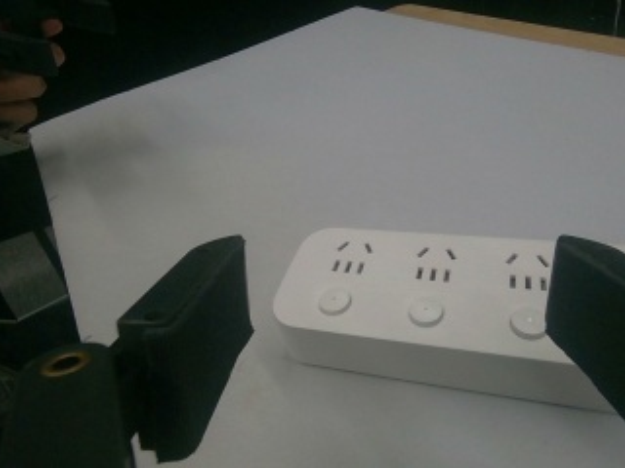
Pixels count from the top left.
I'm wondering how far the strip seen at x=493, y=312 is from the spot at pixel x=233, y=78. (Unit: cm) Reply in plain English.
A string stretched from the spot at pixel x=233, y=78 to the strip seen at x=493, y=312 would measure 45.9 cm.
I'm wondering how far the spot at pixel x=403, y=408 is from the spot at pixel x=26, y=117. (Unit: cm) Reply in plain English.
A string stretched from the spot at pixel x=26, y=117 to the spot at pixel x=403, y=408 would measure 38.2 cm.
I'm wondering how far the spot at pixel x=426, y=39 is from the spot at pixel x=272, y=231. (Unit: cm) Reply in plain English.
A string stretched from the spot at pixel x=272, y=231 to the spot at pixel x=426, y=39 would measure 36.9 cm.
